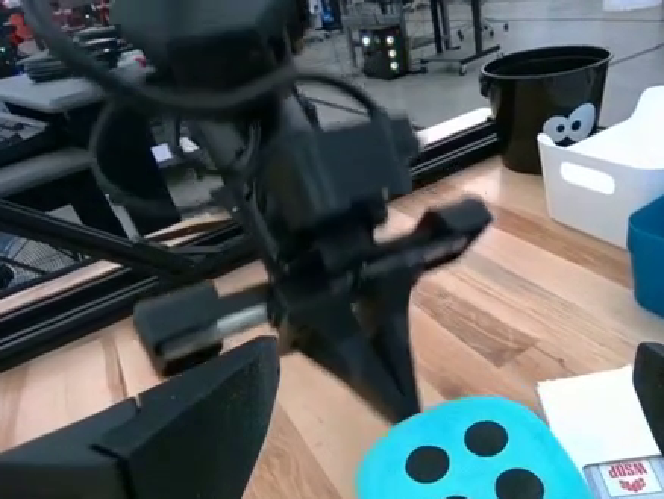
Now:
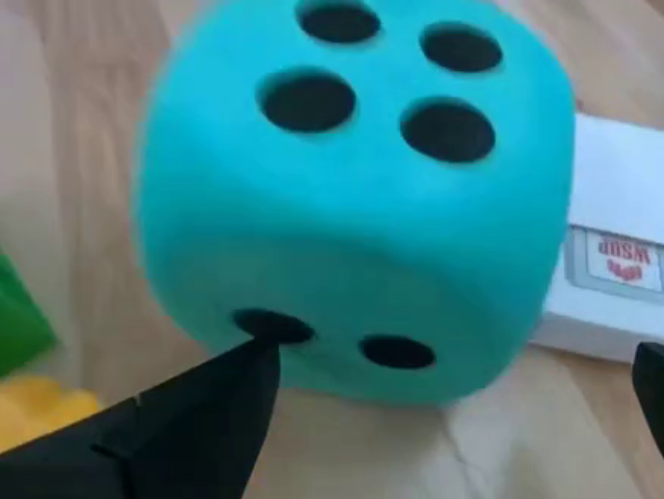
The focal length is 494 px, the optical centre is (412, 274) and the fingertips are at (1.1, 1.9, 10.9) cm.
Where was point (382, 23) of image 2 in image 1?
[443, 448]
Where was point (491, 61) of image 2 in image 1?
[505, 437]
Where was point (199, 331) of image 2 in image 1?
out of view
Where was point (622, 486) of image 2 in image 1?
out of view
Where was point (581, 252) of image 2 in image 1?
[600, 482]
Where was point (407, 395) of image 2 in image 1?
out of view
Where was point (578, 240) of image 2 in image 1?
[595, 474]
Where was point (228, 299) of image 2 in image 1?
out of view
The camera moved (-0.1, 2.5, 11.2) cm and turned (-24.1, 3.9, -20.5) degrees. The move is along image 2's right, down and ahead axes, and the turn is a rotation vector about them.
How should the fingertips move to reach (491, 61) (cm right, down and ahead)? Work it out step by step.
Match in image 1: (505, 437)
Lens distortion: small
Without the rotation = (505, 437) rotated by (24.1, -3.9, 20.5) degrees = (444, 242)
Disparity in y = 242 - 61 = 181 px
Pixels from centre = 242 - 274 = -32 px
Depth = (focal length * move down - pixels from centre * move ahead) / disparity = (494 * 2.5 - (-32) * 11.2) / 181 = (1235 - (-358.4)) / 181 = 1593.4 / 181 = 8.8 cm
Right of the camera = (x - centre x) * depth / focal length = (491 - 412) * 8.8 / 494 = 1.4 cm
Down from the camera = (y - centre y) * depth / focal length = (61 - 274) * 8.8 / 494 = -3.8 cm
Offset = (right, down, depth) - fingertips = (1.4, -3.8, 8.8) - (1.1, 1.9, 10.9) = (0.3, -5.7, -2.1) cm
Between the fingers? no
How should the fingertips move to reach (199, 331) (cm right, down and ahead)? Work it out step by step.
Match in image 1: out of view, so can't triangulate
Estimated depth ≈ 11.4 cm
Right of the camera = (x - centre x) * depth / focal length = (199 - 412) * 11.4 / 494 = -4.9 cm
Down from the camera = (y - centre y) * depth / focal length = (331 - 274) * 11.4 / 494 = 1.3 cm
Offset = (right, down, depth) - fingertips = (-4.9, 1.3, 11.4) - (1.1, 1.9, 10.9) = (-6.0, -0.6, 0.5) cm
Between the fingers? no
